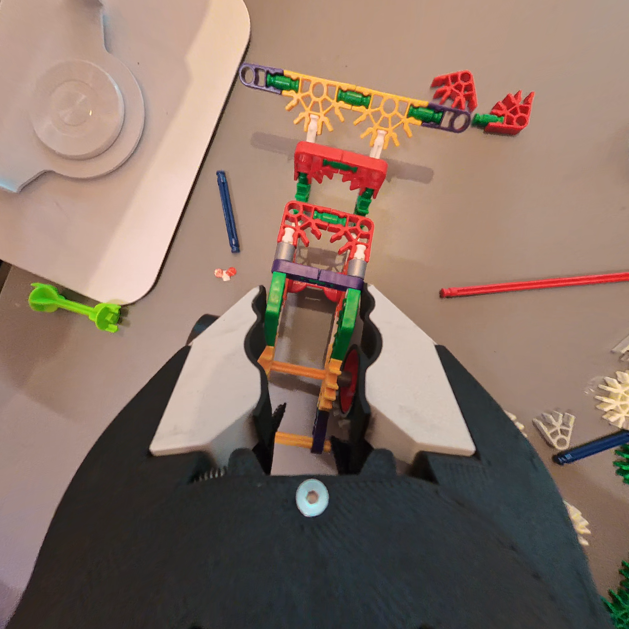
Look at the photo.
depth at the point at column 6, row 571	197 mm.
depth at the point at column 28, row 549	196 mm.
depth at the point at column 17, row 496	194 mm.
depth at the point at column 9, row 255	184 mm.
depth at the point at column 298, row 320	183 mm.
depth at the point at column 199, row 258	184 mm.
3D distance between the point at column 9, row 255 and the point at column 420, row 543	281 mm.
